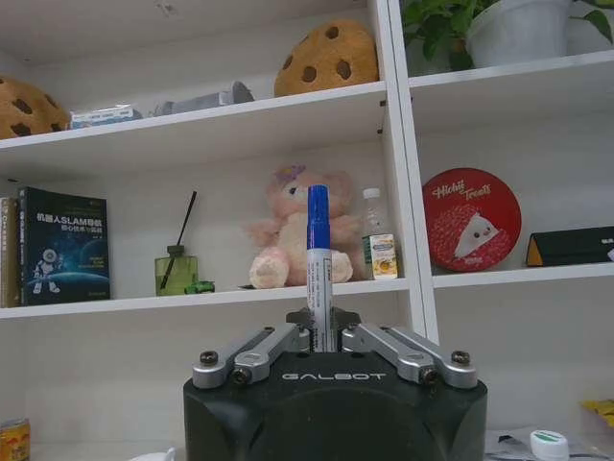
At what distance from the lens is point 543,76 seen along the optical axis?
0.624 m

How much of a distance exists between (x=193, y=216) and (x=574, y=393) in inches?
35.61

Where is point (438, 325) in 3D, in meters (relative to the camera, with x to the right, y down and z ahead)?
(0.292, 0.194, 0.800)

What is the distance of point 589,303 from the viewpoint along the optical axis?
2.505ft

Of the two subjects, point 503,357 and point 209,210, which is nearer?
point 503,357

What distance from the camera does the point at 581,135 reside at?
79.9cm

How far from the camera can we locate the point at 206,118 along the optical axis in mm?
685

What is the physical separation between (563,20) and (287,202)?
582 mm

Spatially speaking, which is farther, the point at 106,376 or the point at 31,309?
the point at 106,376

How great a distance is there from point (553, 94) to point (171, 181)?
83.5cm

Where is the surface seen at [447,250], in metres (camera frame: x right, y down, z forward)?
(0.290, 0.032, 0.747)

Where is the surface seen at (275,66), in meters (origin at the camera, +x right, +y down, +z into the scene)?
(-0.064, -0.411, 0.920)

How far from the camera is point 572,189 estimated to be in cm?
79.2

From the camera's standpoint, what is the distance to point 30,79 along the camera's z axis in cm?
102.4

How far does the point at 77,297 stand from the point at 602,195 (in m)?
1.161

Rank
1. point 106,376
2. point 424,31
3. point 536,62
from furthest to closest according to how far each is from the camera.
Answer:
1. point 106,376
2. point 424,31
3. point 536,62

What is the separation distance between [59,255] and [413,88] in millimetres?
807

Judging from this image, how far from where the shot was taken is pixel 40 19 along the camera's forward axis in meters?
0.869

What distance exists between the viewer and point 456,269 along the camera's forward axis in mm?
739

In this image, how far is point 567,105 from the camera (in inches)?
29.33

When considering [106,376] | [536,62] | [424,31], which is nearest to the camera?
[536,62]

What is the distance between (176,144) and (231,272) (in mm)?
311
